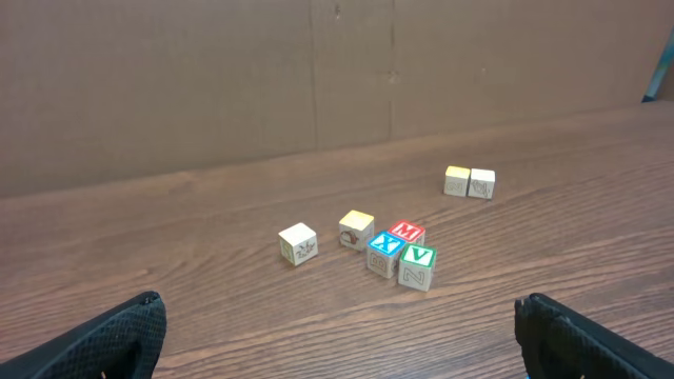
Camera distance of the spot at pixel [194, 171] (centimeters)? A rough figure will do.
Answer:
58 cm
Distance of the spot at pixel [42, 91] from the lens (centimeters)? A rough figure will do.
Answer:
50 cm
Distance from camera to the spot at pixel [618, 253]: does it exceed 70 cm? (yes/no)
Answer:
no
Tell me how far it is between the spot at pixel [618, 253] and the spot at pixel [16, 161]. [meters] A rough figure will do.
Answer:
0.84 m
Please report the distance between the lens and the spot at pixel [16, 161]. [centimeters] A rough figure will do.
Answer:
54 cm
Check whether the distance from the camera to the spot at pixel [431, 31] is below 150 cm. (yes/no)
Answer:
yes
